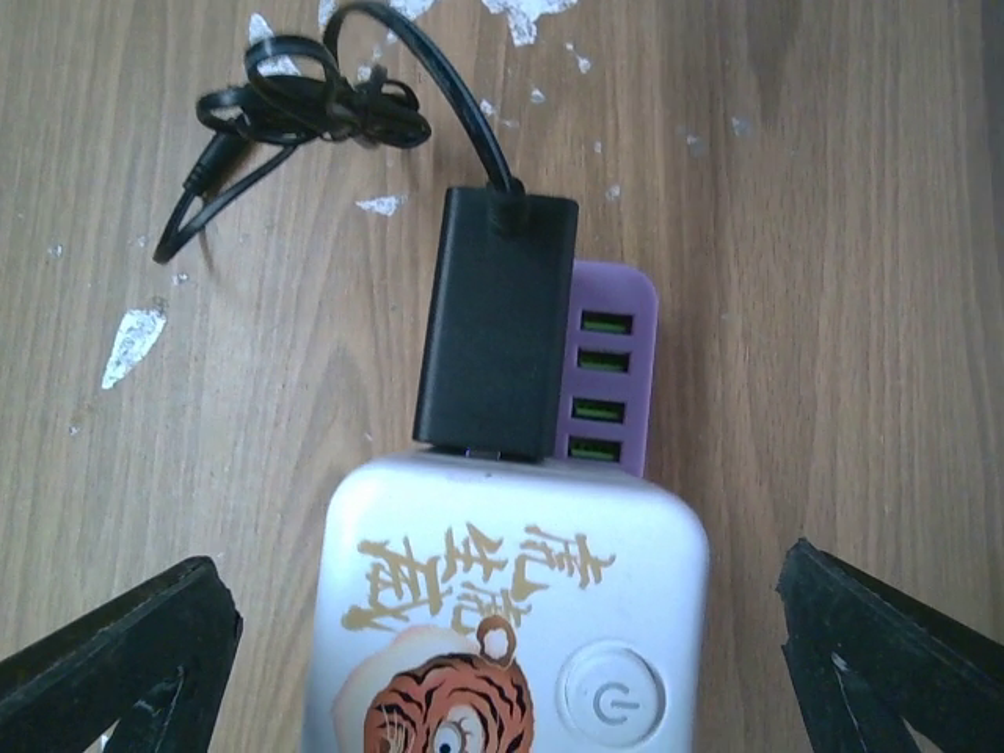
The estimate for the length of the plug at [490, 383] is 5 cm.
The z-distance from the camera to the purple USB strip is 15 cm.
